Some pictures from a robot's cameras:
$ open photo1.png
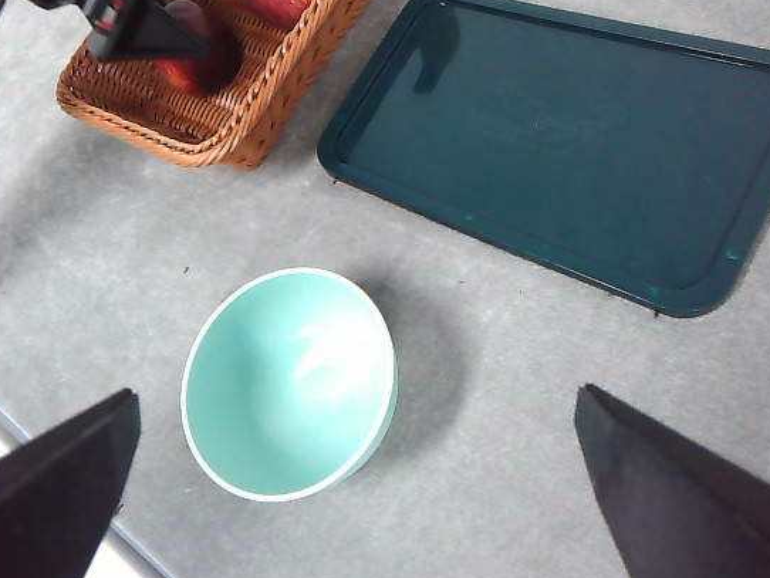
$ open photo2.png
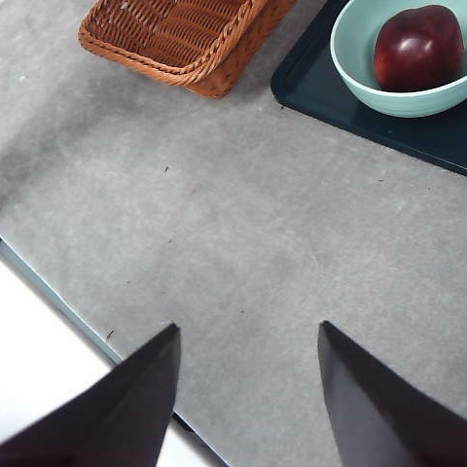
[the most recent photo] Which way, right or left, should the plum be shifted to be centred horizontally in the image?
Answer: left
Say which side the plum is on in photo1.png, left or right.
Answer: left
